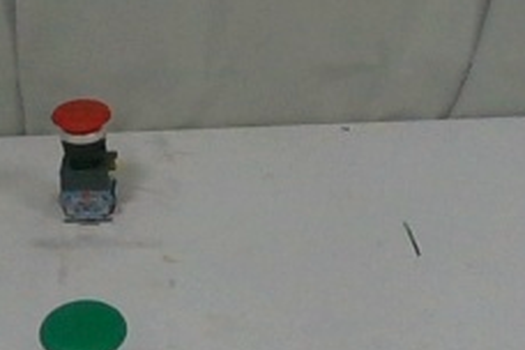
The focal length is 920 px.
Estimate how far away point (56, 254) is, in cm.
58.2
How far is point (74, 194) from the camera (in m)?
0.598
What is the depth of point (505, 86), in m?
0.698
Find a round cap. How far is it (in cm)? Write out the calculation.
Location: (84, 330)
Opposite edges: (40, 331), (125, 331)
Size in the image = 125 - 40 = 85 px
Real size ≈ 3.7 cm
Depth = focal length * real size / size in the image = 920 * 3.7 / 85 = 40.0 cm
